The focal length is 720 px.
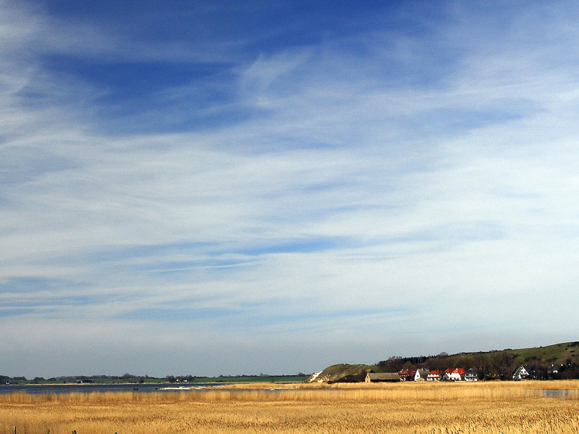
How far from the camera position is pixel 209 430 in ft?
127

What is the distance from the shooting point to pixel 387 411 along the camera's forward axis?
59453 millimetres

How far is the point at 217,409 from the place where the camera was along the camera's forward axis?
219 feet

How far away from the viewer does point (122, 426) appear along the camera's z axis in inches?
1723

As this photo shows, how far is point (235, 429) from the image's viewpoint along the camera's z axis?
42.2 meters

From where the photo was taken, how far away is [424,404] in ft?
236

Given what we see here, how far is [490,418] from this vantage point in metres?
44.2

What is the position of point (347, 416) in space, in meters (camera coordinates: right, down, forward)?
(4.29, 14.92, 53.57)

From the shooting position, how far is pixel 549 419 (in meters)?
38.0

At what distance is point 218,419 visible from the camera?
51.5 m
